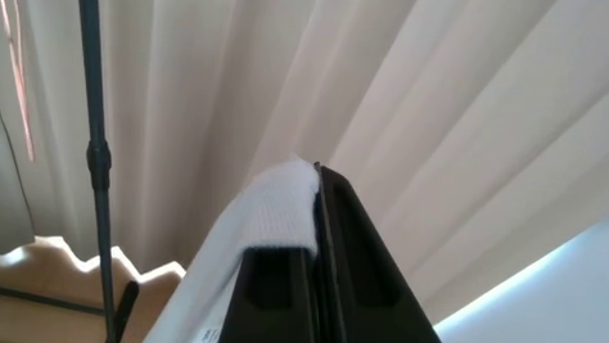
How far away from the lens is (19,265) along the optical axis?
1.20 meters

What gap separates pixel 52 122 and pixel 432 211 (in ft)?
2.83

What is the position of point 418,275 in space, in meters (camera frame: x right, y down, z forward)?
(0.328, 0.303, 1.217)

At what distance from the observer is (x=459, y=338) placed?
1.30m

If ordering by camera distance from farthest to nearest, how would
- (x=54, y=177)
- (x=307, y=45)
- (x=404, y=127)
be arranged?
(x=54, y=177), (x=404, y=127), (x=307, y=45)

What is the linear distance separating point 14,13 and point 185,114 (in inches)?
14.08

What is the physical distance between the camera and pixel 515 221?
101.6 cm

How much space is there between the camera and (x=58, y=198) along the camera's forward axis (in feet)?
3.57

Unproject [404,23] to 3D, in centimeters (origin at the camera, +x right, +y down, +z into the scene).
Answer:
(15.2, -22.7, 66.6)

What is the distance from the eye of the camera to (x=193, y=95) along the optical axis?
85.3 cm

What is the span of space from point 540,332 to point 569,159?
1.493 feet

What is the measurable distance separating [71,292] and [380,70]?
3.628 feet

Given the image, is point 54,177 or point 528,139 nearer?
point 528,139

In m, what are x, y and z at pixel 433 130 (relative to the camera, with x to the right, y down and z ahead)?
(0.246, -0.078, 0.824)

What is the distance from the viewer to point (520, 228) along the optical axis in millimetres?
1036

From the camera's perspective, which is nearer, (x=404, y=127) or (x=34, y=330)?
(x=404, y=127)

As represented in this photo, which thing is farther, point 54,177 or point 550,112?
point 54,177

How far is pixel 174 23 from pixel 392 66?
37.1 centimetres

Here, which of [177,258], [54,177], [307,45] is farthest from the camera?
[177,258]

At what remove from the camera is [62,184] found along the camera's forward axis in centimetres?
98.9

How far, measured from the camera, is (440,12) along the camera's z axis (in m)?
0.65

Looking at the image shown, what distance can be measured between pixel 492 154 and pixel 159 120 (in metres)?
0.67

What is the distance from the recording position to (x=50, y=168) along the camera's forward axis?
102.4cm
